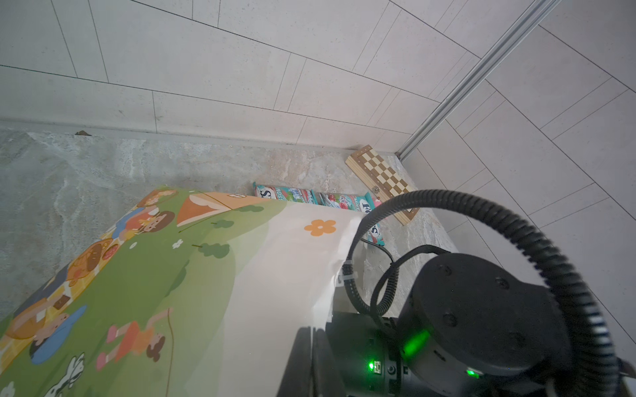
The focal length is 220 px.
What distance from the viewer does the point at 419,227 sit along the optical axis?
2.100ft

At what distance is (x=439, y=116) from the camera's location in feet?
2.44

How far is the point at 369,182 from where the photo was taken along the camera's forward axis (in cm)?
63.8

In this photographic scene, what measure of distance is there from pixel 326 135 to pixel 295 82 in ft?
0.63

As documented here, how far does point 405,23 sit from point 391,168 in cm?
34.6

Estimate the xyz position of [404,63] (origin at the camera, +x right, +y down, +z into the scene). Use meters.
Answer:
(0.236, -0.336, 0.538)

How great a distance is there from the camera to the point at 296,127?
1.898 feet

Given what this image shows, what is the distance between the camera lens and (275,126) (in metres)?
0.55

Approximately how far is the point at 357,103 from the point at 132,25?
468 millimetres

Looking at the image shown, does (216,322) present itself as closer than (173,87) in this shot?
Yes

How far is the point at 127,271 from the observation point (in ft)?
0.58

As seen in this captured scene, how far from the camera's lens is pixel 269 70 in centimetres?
43.8

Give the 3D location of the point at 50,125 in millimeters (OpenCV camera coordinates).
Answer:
(-423, -133, 364)

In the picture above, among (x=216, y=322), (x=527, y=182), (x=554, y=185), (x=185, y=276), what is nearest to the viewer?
(x=216, y=322)

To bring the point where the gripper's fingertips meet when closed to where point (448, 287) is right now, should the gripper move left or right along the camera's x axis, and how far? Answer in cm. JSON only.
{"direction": "right", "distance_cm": 8.2}

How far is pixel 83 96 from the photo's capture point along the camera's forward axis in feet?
1.19

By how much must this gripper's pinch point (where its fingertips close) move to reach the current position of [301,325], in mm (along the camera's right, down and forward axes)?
(-2, 3, 17)

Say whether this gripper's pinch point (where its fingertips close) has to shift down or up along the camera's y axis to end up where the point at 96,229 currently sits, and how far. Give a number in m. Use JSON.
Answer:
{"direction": "up", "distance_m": 0.027}

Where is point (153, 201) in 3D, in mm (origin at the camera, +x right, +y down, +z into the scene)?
(-170, -10, 244)

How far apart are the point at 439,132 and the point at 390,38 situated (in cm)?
42.1

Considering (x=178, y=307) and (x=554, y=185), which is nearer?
(x=178, y=307)

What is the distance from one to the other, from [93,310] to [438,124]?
3.034 ft

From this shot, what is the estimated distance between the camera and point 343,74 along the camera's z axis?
503 mm

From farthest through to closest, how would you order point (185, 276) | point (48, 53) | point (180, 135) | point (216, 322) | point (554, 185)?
point (554, 185), point (180, 135), point (48, 53), point (185, 276), point (216, 322)

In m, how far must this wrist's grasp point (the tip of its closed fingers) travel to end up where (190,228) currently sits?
0.14

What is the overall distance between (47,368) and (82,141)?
1.185ft
